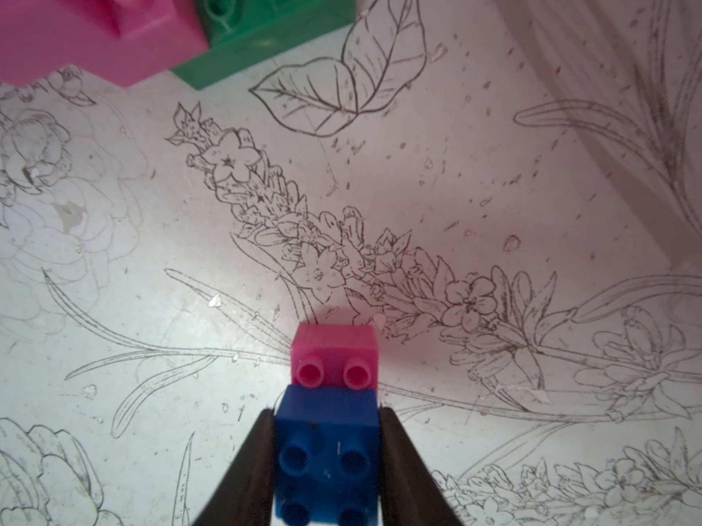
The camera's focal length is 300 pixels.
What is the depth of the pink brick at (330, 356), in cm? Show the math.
True size ≈ 3.1 cm
Opposite edges: (290, 355), (378, 358)
Apparent size = √((378 - 290)² + (358 - 355)²) = 88 px
Distance from the camera = focal length · true size / apparent size = 300 · 3.1 / 88 = 10.6 cm
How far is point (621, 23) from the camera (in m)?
0.100
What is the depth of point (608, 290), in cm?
11.5
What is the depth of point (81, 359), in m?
0.135
